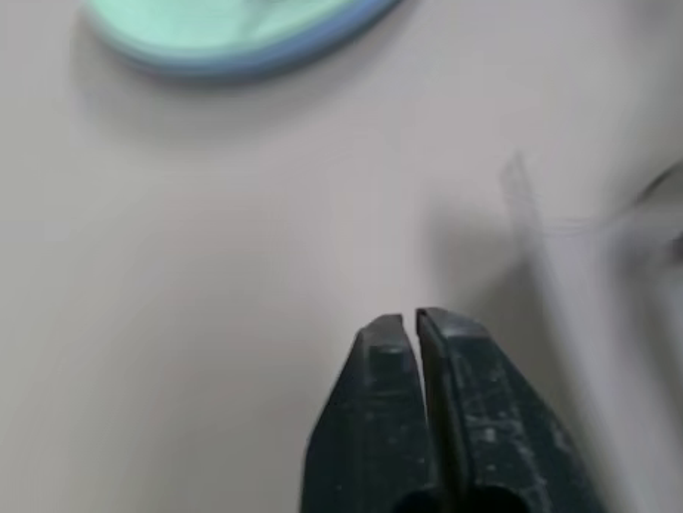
depth reading for the surface at (219, 45): 9.8 inches.
farther object (the surface at (642, 364) | the surface at (127, 11)): The surface at (127, 11).
measured depth of the surface at (575, 463): 2.5 inches.
range to the surface at (420, 189): 8.1 inches.
the surface at (325, 80) depth: 9.4 inches.
depth of the surface at (74, 101): 11.3 inches.
